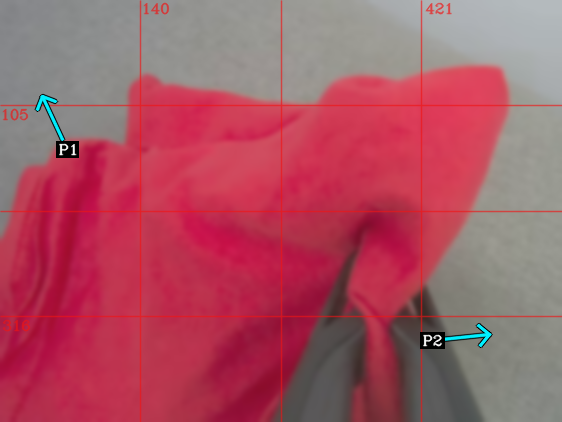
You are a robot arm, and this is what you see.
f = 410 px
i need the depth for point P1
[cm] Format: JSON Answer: {"estimate_cm": 28.3}
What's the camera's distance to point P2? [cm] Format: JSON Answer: {"estimate_cm": 22.4}
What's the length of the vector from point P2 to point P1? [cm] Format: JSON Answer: {"estimate_cm": 30.8}
